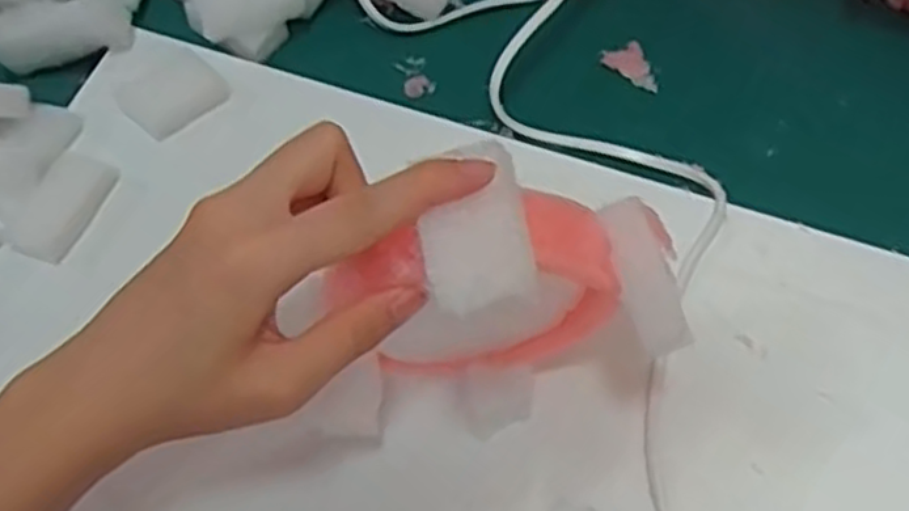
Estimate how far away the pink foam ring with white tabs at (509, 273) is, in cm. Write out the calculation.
Opposite edges: (277, 324), (688, 327)
Real span ≈ 13.9 cm
Span in pixels = sqrt((688 - 277)^2 + (327 - 324)^2) = 411 px
Focal length ≈ 920 px
Depth = focal length * real span / span in pixels = 920 * 13.9 / 411 = 31.1 cm
